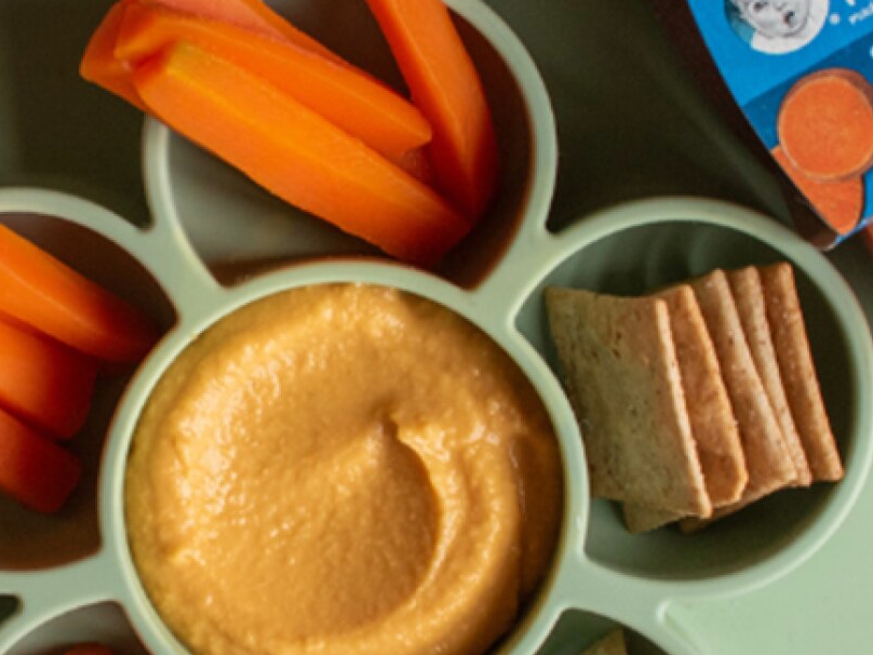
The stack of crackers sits 12.8 in from the camera.
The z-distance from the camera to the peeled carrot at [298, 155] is 12.4 in.
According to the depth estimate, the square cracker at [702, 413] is 12.7 in from the camera.
